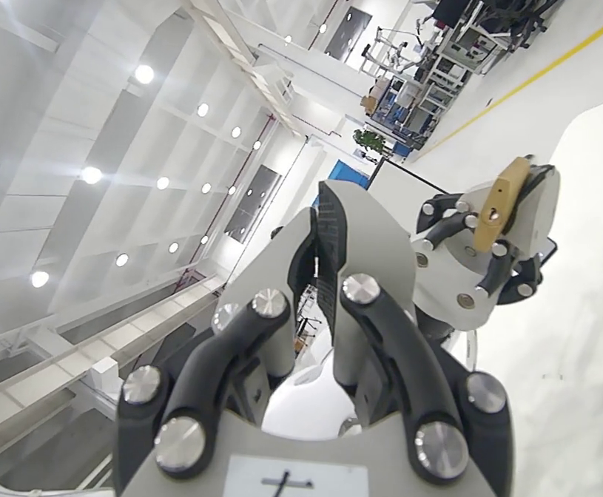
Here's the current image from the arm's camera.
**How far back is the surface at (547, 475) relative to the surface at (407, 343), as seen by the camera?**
Estimated 22.4 centimetres.

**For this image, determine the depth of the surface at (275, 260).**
Roughly 12.2 centimetres from the viewpoint.

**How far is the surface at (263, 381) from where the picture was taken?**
It's 10.4 centimetres away.

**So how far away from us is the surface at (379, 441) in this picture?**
About 7.7 centimetres from the camera.

